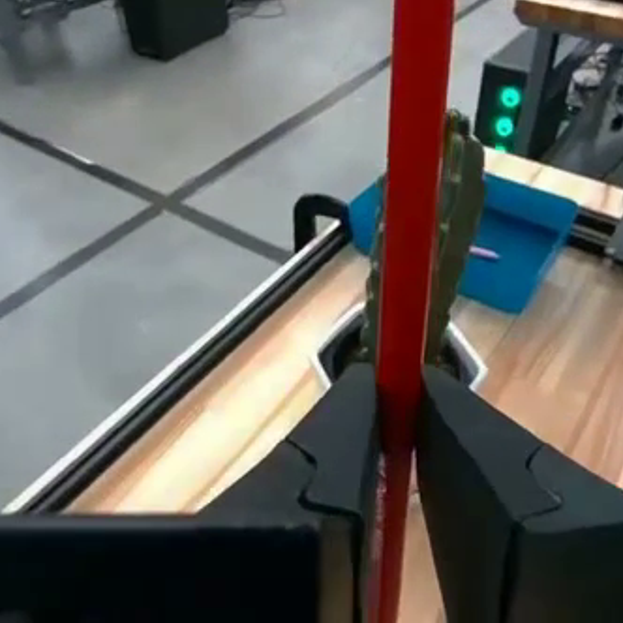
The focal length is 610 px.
gripper tip distance to the red-orange pencil located at [417, 154] = 4.7cm.
